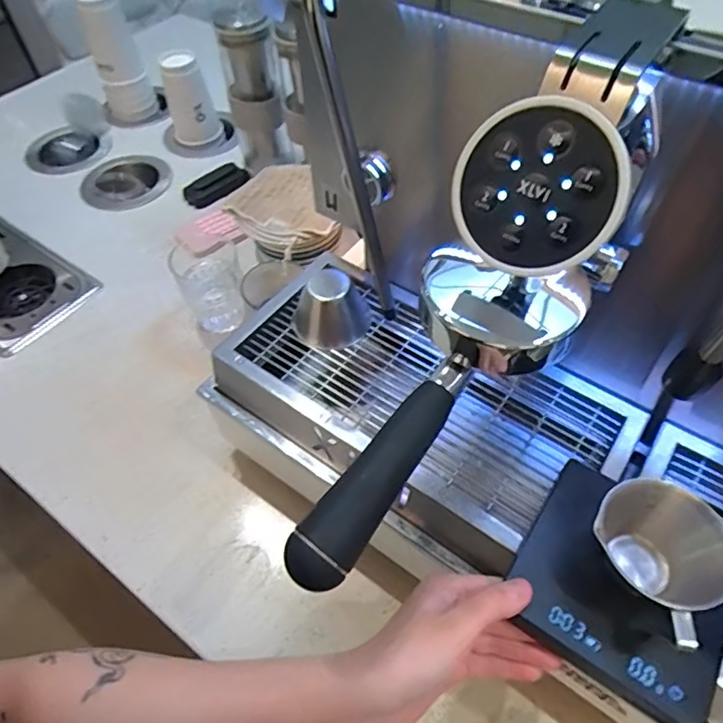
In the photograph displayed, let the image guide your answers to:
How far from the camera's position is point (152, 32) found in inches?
45.97

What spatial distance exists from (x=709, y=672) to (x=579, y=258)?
0.26 metres

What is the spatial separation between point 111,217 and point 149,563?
2.079 feet

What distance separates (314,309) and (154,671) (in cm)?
30.2

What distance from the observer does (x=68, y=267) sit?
860 millimetres

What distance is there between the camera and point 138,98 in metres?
1.05

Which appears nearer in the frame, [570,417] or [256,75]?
[570,417]

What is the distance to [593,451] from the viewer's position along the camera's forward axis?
0.44 m

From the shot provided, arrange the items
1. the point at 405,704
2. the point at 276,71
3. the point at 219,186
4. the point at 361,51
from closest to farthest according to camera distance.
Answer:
the point at 405,704
the point at 361,51
the point at 276,71
the point at 219,186

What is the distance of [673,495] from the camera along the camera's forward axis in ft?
1.05

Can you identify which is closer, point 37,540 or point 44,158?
point 44,158

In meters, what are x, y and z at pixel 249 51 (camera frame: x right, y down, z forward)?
(-0.161, -0.447, 0.777)

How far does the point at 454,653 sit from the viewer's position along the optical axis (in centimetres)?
30.9

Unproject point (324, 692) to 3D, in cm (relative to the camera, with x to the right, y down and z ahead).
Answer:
(-2.1, 18.7, 30.5)

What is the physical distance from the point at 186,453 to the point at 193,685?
32.6 centimetres

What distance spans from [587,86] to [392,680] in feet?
1.05

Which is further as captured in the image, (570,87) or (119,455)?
(119,455)

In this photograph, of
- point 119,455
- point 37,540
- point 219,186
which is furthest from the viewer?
point 37,540

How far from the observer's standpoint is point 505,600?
1.058 feet

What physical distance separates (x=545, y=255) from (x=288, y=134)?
71.1cm

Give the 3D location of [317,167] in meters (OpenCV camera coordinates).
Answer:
(-0.040, -0.177, 0.491)

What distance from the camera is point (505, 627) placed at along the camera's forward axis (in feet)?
1.16

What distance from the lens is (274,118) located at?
844 mm
